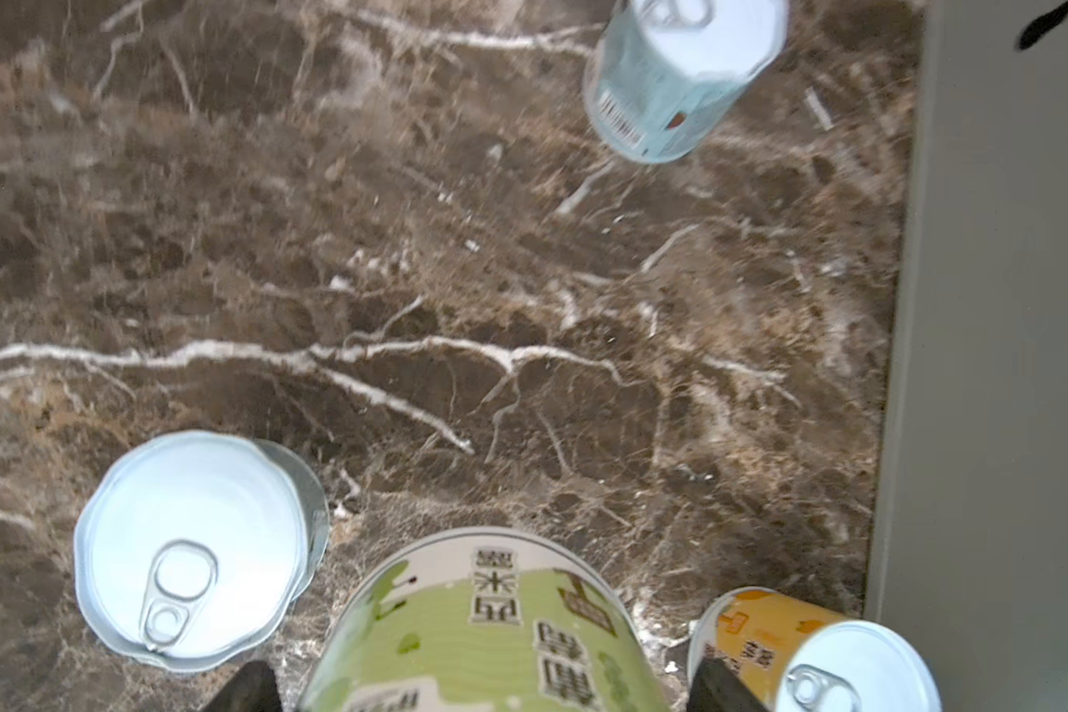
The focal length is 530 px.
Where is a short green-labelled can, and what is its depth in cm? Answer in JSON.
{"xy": [692, 37], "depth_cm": 23.2}
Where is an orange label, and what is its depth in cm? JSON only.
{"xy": [765, 624], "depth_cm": 23.1}
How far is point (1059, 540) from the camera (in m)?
0.206
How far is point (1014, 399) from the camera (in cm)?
23.2
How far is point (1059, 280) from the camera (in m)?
0.226
